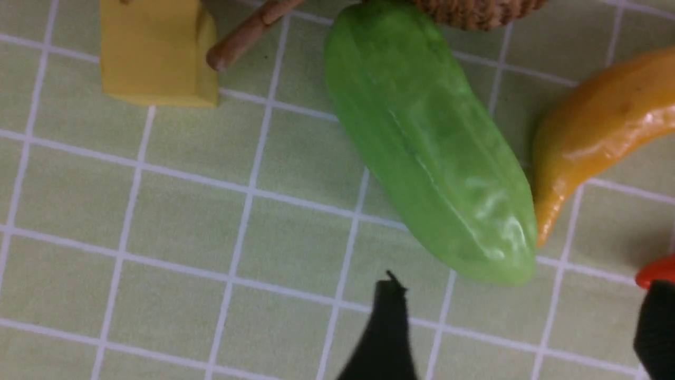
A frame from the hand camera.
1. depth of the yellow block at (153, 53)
~6.6 in.
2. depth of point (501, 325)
~8.7 in.
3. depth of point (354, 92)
~6.8 in.
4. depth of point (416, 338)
~3.4 in.
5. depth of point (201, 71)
~6.9 in.
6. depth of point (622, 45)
~8.7 in.
